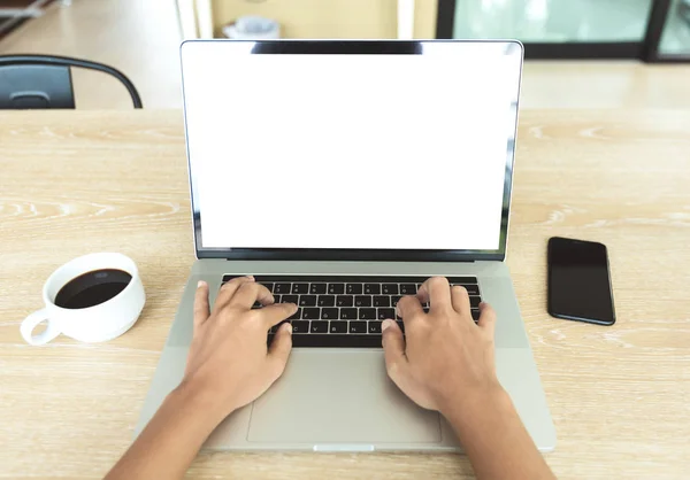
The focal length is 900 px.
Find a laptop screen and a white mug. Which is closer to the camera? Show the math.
Laptop screen: pixel (350, 147), depth ≈ 95.7 cm
White mug: pixel (89, 316), depth ≈ 87.0 cm
Compare the depths: 87.0 < 95.7
Answer: white mug
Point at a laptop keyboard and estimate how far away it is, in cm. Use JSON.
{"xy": [347, 307], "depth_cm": 92.0}
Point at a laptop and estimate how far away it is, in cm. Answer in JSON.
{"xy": [351, 223], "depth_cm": 97.6}
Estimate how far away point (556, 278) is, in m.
0.968
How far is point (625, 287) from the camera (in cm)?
96.0
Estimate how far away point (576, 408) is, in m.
0.829
